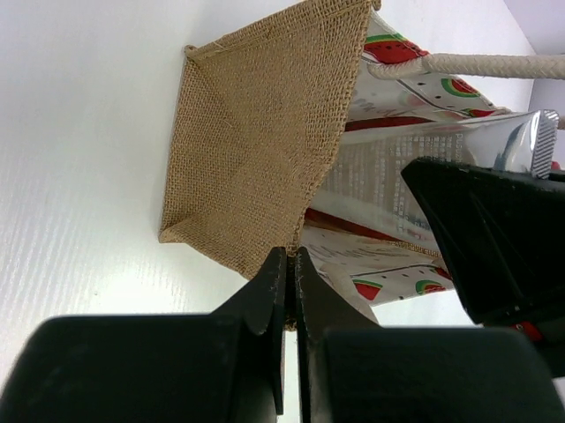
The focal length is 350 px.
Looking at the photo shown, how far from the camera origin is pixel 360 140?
209 millimetres

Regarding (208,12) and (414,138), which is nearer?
(414,138)

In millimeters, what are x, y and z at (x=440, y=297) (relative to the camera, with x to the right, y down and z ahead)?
(236, 132, 529)

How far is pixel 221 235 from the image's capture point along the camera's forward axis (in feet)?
0.630

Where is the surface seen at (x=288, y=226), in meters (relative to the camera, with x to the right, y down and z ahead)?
(0.001, 0.006, 0.143)

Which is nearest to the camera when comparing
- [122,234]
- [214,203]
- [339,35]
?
[339,35]

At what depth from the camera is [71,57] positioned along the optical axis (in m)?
0.197

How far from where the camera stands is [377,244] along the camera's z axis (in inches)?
8.91

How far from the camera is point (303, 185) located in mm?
143

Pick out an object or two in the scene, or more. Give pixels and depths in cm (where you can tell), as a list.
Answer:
- clear tapered bottle (441, 150)
- canvas bag (256, 150): 18.0 cm

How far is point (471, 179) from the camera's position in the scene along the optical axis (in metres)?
0.148

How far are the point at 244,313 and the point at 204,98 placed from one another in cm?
18.6

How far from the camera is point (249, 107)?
0.621ft

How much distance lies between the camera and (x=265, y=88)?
0.576ft

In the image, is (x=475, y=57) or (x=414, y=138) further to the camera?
(x=414, y=138)

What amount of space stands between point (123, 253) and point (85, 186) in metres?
0.050

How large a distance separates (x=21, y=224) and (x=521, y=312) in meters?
0.250

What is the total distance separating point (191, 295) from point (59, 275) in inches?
3.55
